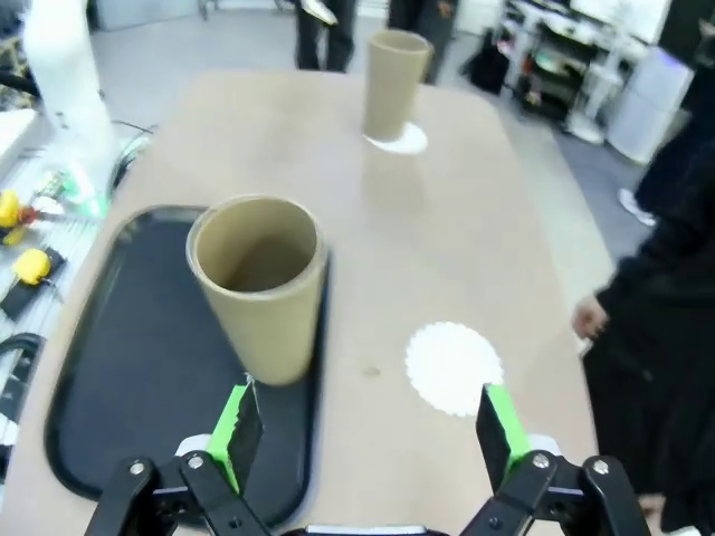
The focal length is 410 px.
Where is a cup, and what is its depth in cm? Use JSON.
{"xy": [257, 251], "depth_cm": 30.9}
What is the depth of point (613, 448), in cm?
50.7
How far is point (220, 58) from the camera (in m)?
2.528
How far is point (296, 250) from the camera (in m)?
0.302
